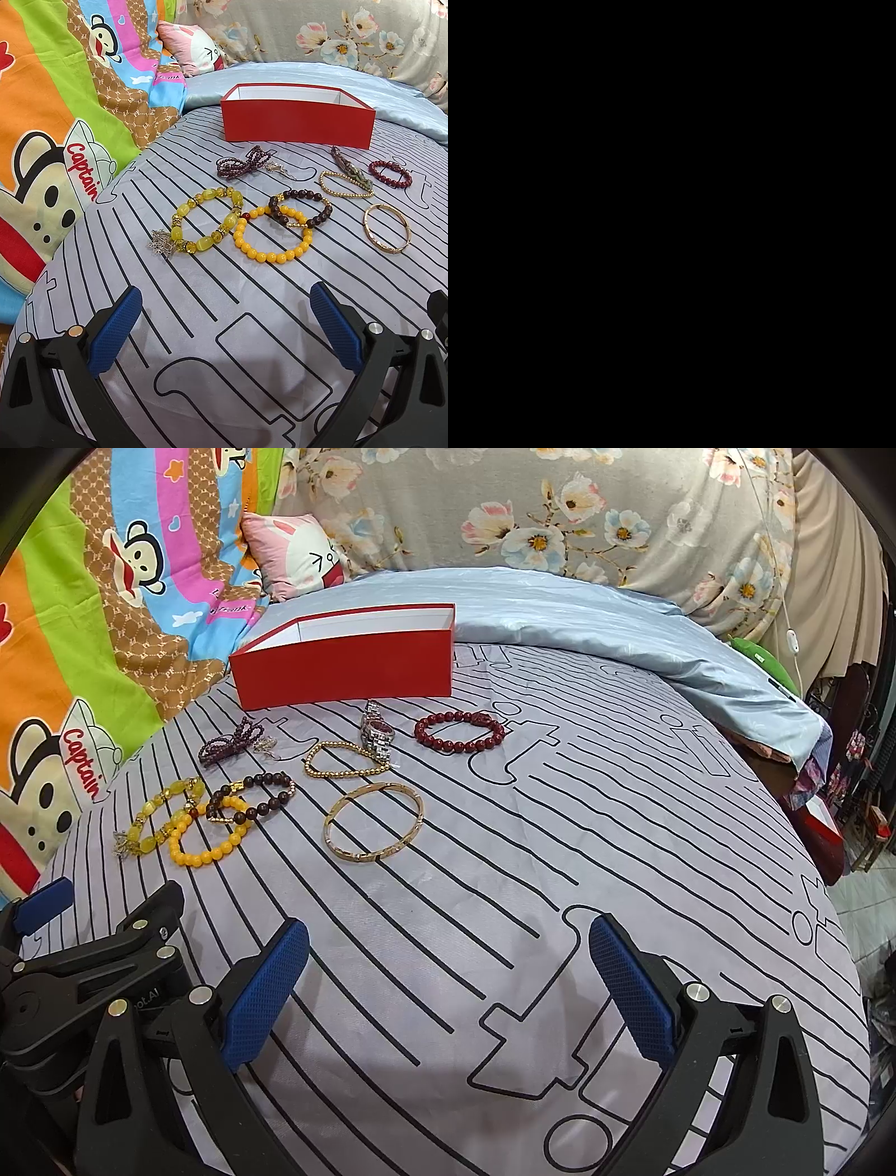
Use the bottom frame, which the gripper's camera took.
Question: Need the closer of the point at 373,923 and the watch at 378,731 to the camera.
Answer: point at 373,923

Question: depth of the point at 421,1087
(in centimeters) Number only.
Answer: 9.8

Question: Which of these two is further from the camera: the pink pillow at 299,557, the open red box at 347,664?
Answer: pink pillow

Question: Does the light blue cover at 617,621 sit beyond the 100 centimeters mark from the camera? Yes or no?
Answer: no

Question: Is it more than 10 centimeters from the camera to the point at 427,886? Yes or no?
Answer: yes

